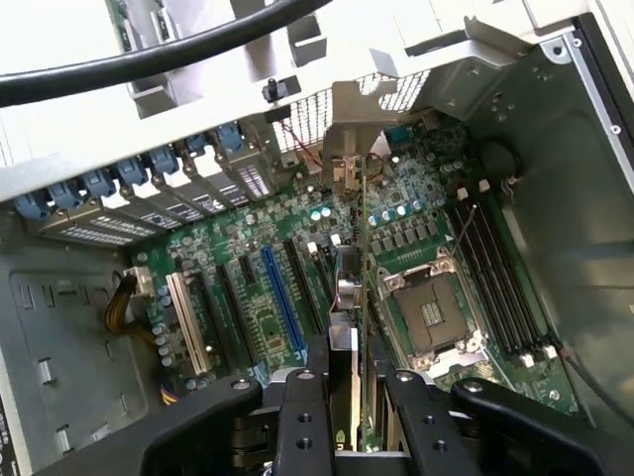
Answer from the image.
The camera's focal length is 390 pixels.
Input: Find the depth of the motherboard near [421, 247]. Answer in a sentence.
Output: It's roughly 34 cm from the lens.
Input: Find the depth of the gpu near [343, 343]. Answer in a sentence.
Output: It's roughly 14 cm from the lens.
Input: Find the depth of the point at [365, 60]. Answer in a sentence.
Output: It's roughly 20 cm from the lens.
